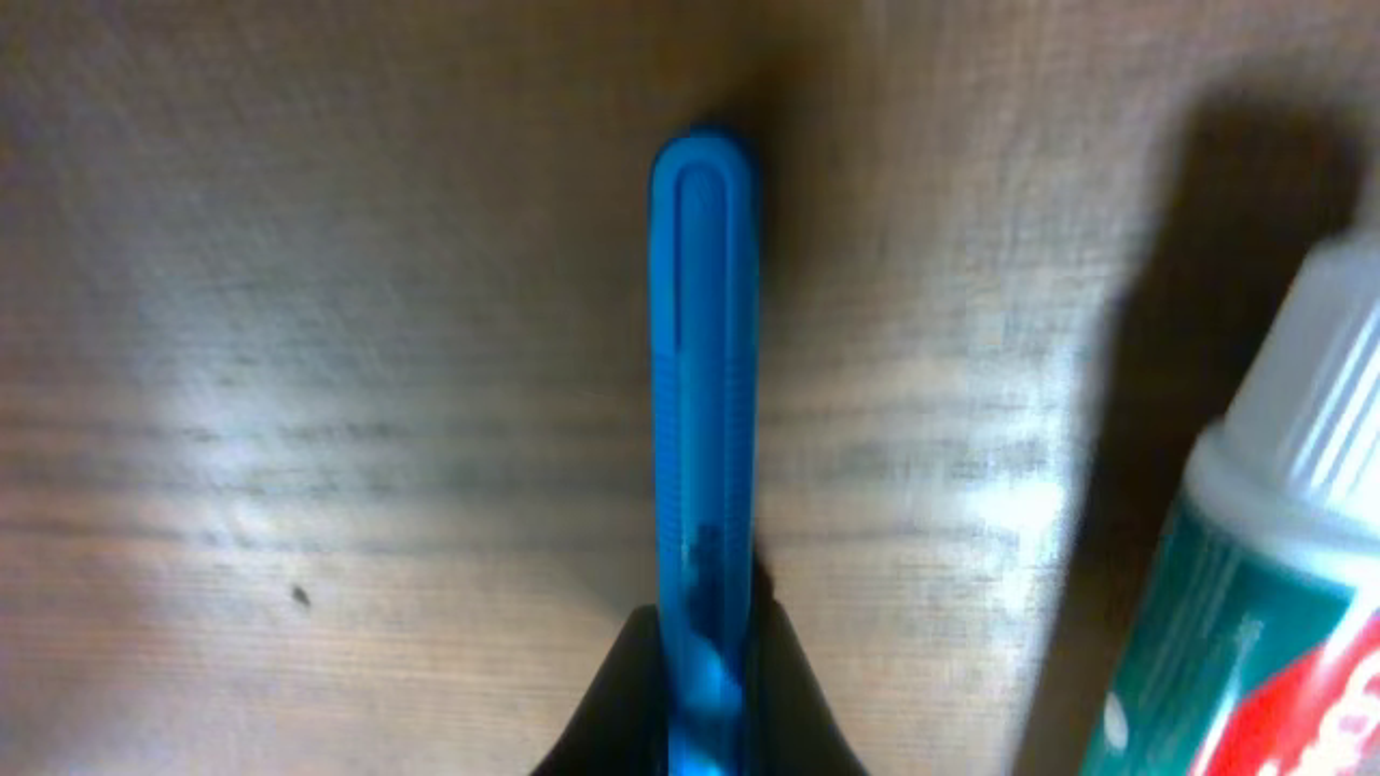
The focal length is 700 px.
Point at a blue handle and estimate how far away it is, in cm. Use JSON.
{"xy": [710, 389], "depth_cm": 6.7}
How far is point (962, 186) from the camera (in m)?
0.07
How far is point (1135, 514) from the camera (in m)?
0.08
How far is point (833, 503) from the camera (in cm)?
8.8
